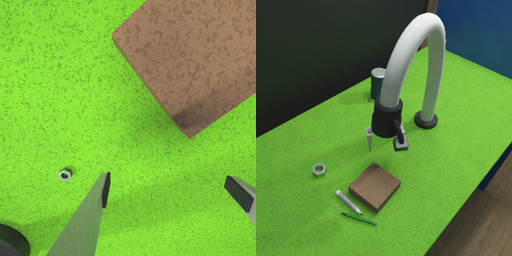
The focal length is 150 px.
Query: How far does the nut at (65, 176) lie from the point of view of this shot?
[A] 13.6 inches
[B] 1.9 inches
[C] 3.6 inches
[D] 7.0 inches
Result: D
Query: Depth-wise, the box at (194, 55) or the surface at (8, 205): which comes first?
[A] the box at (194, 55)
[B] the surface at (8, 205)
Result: A
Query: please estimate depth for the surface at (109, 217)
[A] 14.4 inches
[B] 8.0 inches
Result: B
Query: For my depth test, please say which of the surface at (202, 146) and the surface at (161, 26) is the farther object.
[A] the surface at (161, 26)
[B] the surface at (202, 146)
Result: B
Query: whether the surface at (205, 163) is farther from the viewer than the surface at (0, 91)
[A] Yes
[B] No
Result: A
